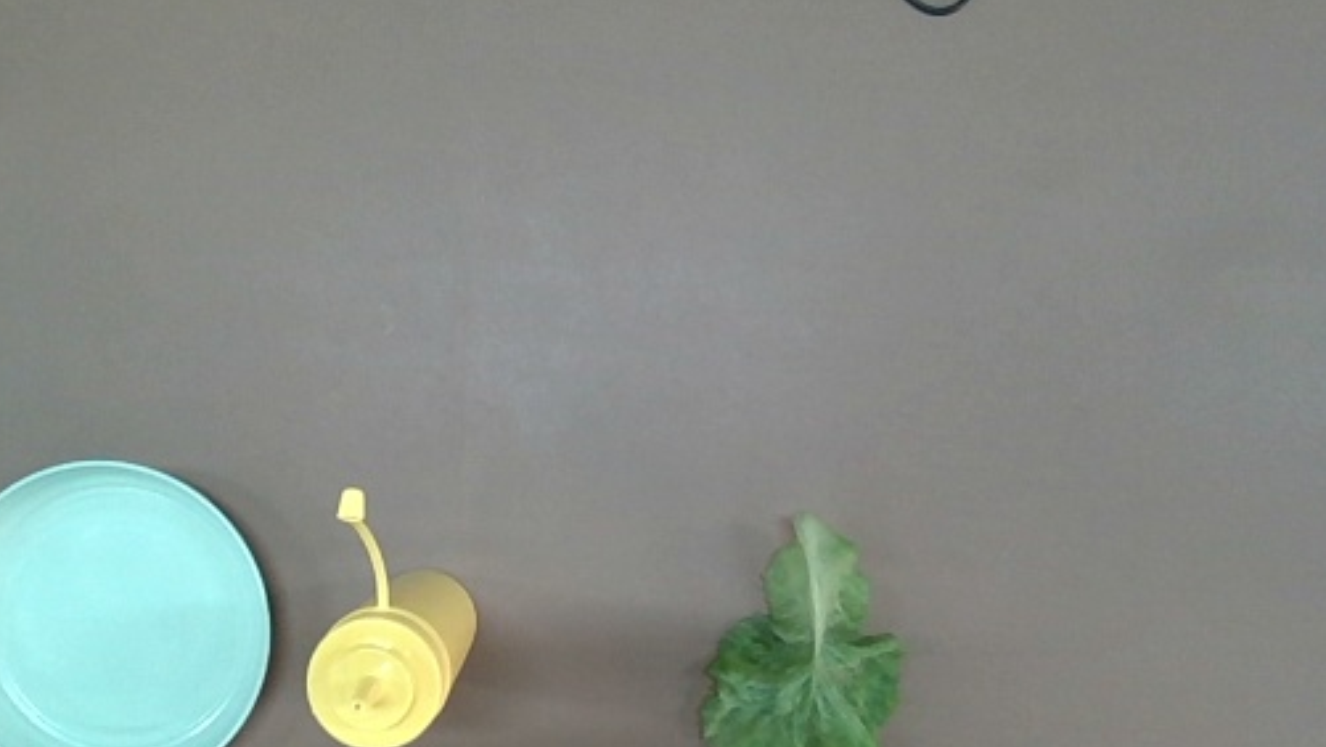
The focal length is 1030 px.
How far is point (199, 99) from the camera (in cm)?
60.8
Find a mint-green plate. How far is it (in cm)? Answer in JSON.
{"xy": [101, 592], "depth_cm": 61.6}
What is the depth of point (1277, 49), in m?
0.60
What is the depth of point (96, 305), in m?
0.62
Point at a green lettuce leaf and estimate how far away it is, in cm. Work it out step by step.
Location: (800, 703)
Opposite edges: (738, 623), (887, 714)
Apparent span = √((887 − 738)² + (714 − 623)²) = 175 px
Real span ≈ 10.6 cm
Depth = focal length × real span ÷ apparent span = 1030 × 10.6 ÷ 175 = 62.4 cm
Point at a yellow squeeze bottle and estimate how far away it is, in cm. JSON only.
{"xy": [382, 671], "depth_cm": 44.8}
